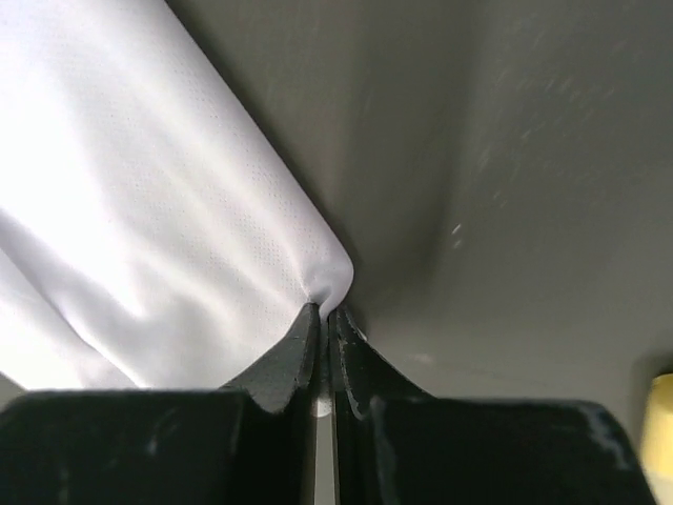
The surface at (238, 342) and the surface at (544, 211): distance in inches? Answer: 4.6
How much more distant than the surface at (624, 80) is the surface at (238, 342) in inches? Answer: 2.8
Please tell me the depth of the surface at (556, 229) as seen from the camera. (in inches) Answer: 4.5
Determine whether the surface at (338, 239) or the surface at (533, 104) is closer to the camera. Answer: surface at (533, 104)
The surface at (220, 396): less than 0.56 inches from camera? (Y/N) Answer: N
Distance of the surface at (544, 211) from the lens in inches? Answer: 4.4
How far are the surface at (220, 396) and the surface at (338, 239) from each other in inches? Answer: 3.9
